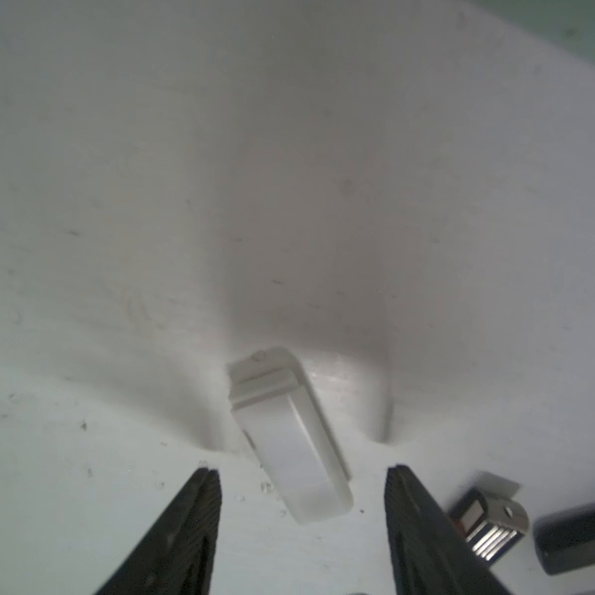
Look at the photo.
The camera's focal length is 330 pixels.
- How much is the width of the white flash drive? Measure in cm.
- The white flash drive is approximately 2.4 cm in width.
